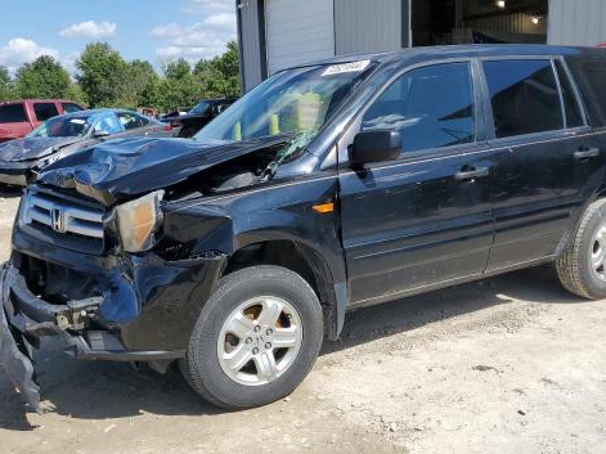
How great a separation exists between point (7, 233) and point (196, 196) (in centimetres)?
713

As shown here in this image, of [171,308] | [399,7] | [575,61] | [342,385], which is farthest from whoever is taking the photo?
[399,7]

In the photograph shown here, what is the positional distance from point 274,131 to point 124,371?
1777mm

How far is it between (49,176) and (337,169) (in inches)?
66.1

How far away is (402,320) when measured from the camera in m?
4.91

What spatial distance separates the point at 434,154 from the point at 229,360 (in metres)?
1.79

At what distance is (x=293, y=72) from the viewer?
474cm

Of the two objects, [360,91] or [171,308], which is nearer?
[171,308]

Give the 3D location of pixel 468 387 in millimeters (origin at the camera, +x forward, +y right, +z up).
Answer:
(3737, 953, -923)

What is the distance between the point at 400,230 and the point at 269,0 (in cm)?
1512

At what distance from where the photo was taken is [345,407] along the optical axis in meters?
3.59

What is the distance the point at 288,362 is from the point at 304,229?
734 millimetres

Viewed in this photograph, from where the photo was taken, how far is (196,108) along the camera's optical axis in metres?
19.3

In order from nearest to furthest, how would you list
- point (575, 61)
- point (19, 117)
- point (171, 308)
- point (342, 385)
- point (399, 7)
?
point (171, 308) → point (342, 385) → point (575, 61) → point (399, 7) → point (19, 117)

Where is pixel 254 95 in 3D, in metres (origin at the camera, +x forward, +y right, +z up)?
(4.82, -0.35, 0.94)

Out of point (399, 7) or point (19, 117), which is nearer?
point (399, 7)

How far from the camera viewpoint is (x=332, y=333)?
12.8 ft

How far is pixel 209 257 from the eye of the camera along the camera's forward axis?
130 inches

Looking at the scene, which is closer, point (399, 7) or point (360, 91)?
point (360, 91)

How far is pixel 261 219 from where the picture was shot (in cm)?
347

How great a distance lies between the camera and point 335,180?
375 cm

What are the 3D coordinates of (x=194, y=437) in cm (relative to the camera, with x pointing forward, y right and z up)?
(334, -54, -107)

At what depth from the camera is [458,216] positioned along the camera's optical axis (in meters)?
4.21
